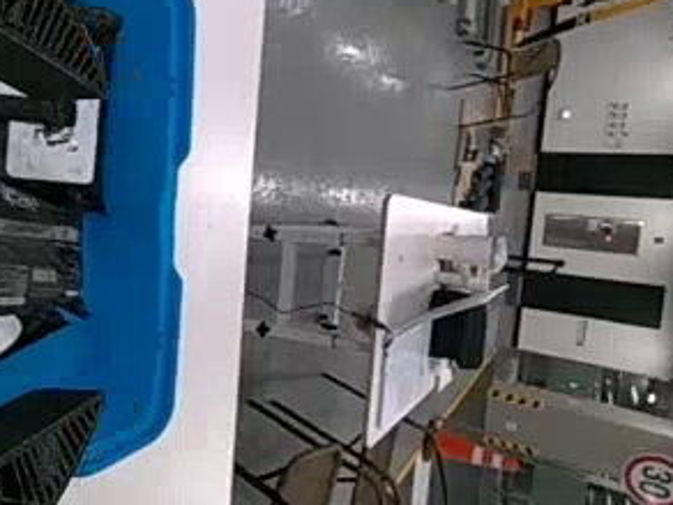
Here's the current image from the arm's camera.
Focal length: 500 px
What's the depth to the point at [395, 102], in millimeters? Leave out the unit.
3098
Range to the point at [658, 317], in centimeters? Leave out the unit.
795
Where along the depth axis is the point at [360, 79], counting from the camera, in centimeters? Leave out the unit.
262
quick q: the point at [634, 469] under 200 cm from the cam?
Nope.
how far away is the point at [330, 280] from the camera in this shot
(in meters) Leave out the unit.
2.48
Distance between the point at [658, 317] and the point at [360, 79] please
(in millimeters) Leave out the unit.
7339
